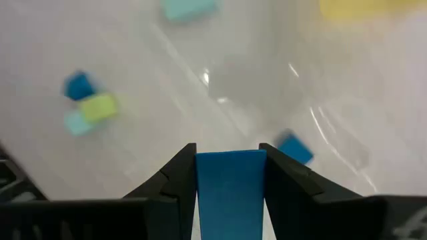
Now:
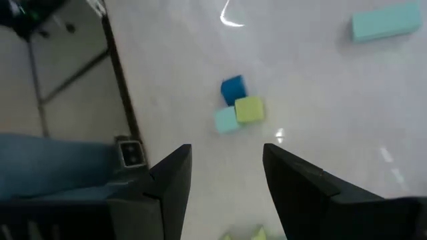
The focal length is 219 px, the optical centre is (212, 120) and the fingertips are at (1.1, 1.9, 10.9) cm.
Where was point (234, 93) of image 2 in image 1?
[82, 92]
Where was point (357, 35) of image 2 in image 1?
[170, 16]
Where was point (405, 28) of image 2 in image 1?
[205, 7]
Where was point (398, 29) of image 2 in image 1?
[200, 8]
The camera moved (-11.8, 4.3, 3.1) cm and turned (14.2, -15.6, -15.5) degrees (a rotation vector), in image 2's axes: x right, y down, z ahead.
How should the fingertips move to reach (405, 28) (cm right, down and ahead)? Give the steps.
Same point in image 1: (205, 7)
Lens distortion: small
Corrected for the turn = (205, 7) rotated by (-14.2, 15.6, 15.5) degrees = (286, 75)
Disparity in x = 286 - 405 = -119 px
Pixels from centre = 286 - 212 = 74 px
Depth = (focal length * move right - pixels from centre * move ahead) / disparity = (219 * (-11.8) - 74 * 3.1) / (-119) = (-2584.2 - 229.4) / (-119) = -2813.6 / (-119) = 23.6 cm
Right of the camera ~ 21.2 cm
Down from the camera ~ -10.0 cm
Offset = (right, down, depth) - fingertips = (21.2, -10.0, 23.6) - (1.1, 1.9, 10.9) = (20.1, -11.9, 12.7) cm
Between the fingers? no
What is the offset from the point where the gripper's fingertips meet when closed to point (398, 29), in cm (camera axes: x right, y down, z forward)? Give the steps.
Same point in image 1: (200, 8)
Lens distortion: small
Corrected for the turn = (200, 8) rotated by (-14.2, 15.6, 15.5) degrees = (281, 75)
Disparity in x = 281 - 398 = -117 px
Pixels from centre = 281 - 212 = 69 px
Depth = (focal length * move right - pixels from centre * move ahead) / disparity = (219 * (-11.8) - 69 * 3.1) / (-117) = (-2584.2 - 213.9) / (-117) = -2798.1 / (-117) = 23.9 cm
Right of the camera ~ 20.6 cm
Down from the camera ~ -10.0 cm
Offset = (right, down, depth) - fingertips = (20.6, -10.0, 23.9) - (1.1, 1.9, 10.9) = (19.5, -11.9, 13.0) cm
Between the fingers? no
